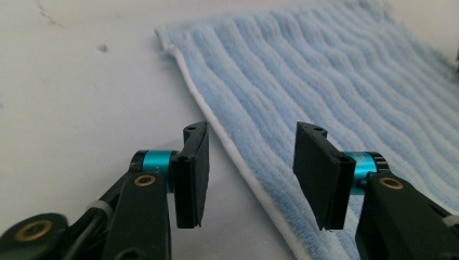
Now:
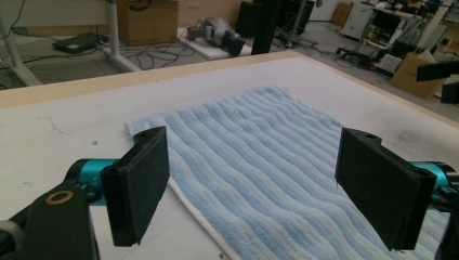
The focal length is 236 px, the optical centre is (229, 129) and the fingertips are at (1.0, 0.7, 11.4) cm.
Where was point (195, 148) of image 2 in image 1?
[261, 88]
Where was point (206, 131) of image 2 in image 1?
[275, 59]
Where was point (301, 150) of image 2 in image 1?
[410, 106]
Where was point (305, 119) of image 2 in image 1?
[415, 60]
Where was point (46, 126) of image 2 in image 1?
[30, 8]
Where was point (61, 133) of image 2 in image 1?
[53, 24]
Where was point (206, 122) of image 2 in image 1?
[275, 44]
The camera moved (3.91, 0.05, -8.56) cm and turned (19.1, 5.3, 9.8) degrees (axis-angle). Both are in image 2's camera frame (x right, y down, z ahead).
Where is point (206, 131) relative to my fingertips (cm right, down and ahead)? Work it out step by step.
Same point in image 1: (275, 59)
Lens distortion: small
With the camera's turn undone = (275, 59) rotated by (-19.1, -5.3, -9.8) degrees = (246, 135)
Disparity in x = 246 − 206 = 40 px
Pixels from centre = 246 − 229 = 17 px
Depth = (focal length × move right − pixels from centre × move ahead) ÷ disparity = (236 × 3.91 − 17 × (-8.56)) ÷ 40 = (922.76 − (-145.52)) ÷ 40 = 1068.28 ÷ 40 = 26.7 cm
Right of the camera = (x − centre x) × depth ÷ focal length = (206 − 229) × 26.7 ÷ 236 = -2.6 cm
Down from the camera = (y − centre y) × depth ÷ focal length = (131 − 129) × 26.7 ÷ 236 = 0.2 cm
From the fingertips = (right, down, depth) − fingertips = (-2.6, 0.2, 26.7) − (1.0, 0.7, 11.4) = (-3.6, -0.5, 15.3) cm
Between the fingers? no
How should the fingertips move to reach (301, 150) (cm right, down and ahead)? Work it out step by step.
Same point in image 1: (410, 106)
Lens distortion: small
With the camera's turn undone = (410, 106) rotated by (-19.1, -5.3, -9.8) degrees = (378, 157)
Disparity in x = 378 − 301 = 77 px
Pixels from centre = 378 − 229 = 149 px
Depth = (focal length × move right − pixels from centre × move ahead) ÷ disparity = (236 × 3.91 − 149 × (-8.56)) ÷ 77 = (922.76 − (-1275.44)) ÷ 77 = 2198.2 ÷ 77 = 28.5 cm
Right of the camera = (x − centre x) × depth ÷ focal length = (301 − 229) × 28.5 ÷ 236 = 8.7 cm
Down from the camera = (y − centre y) × depth ÷ focal length = (150 − 129) × 28.5 ÷ 236 = 2.5 cm
From the fingertips = (right, down, depth) − fingertips = (8.7, 2.5, 28.5) − (1.0, 0.7, 11.4) = (7.7, 1.8, 17.1) cm
Between the fingers? no
